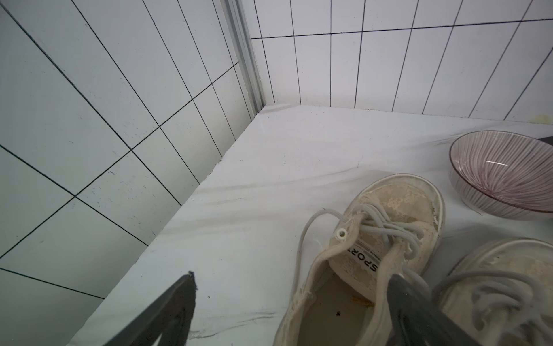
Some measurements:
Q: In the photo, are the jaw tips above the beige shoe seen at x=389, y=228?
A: no
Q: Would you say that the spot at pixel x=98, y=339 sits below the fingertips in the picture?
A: yes
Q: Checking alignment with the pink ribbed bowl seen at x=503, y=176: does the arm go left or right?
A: right
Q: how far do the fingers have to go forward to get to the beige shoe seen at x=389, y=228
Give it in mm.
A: 61 mm
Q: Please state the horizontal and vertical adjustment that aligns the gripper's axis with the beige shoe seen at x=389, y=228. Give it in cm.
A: 8.6 cm right, then 2.2 cm down
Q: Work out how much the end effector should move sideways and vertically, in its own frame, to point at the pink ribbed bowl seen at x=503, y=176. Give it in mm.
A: 266 mm right, then 21 mm down
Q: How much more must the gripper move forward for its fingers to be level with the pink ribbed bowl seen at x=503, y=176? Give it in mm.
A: 146 mm
